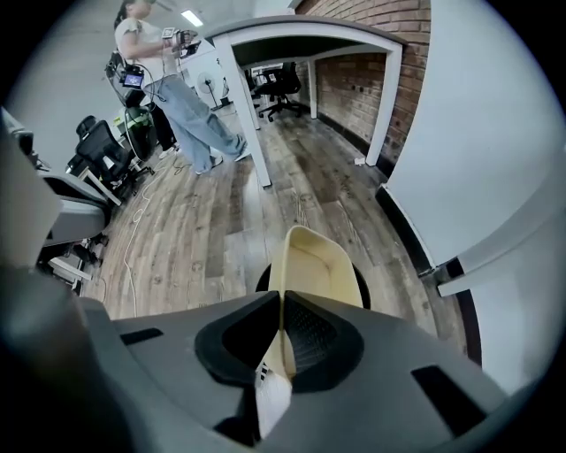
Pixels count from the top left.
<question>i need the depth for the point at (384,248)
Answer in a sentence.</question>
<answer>Looking through the camera, the point at (384,248) is about 47.2 cm away.</answer>
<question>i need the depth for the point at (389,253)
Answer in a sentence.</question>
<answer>Looking through the camera, the point at (389,253) is about 45.6 cm away.</answer>
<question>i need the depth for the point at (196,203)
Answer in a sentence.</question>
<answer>Looking through the camera, the point at (196,203) is about 82.1 cm away.</answer>
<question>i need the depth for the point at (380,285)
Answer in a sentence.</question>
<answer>Looking through the camera, the point at (380,285) is about 40.3 cm away.</answer>
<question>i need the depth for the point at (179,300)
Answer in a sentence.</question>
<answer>Looking through the camera, the point at (179,300) is about 48.6 cm away.</answer>
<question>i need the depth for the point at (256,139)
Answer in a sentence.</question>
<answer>Looking through the camera, the point at (256,139) is about 53.5 cm away.</answer>
